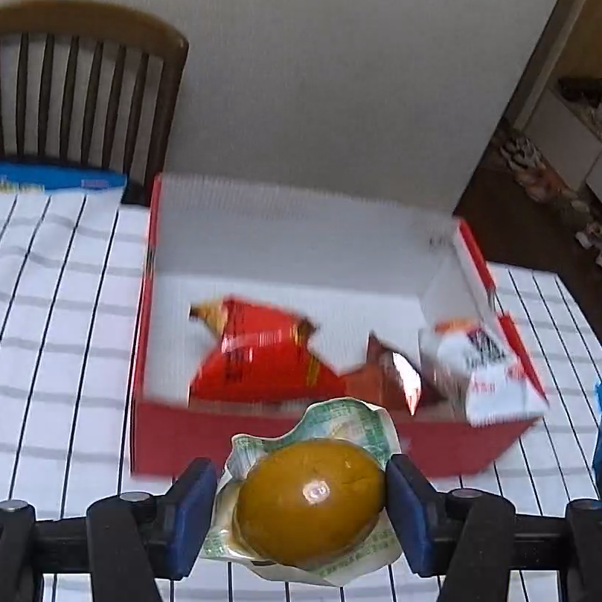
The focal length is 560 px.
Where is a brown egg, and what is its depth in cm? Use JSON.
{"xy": [312, 499], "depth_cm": 12.7}
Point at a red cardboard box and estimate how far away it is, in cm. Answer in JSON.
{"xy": [358, 268], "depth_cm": 51.8}
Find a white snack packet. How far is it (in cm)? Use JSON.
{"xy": [469, 362], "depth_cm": 37.3}
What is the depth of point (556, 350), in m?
0.58
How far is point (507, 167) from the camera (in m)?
2.61
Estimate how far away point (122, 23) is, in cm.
87.0
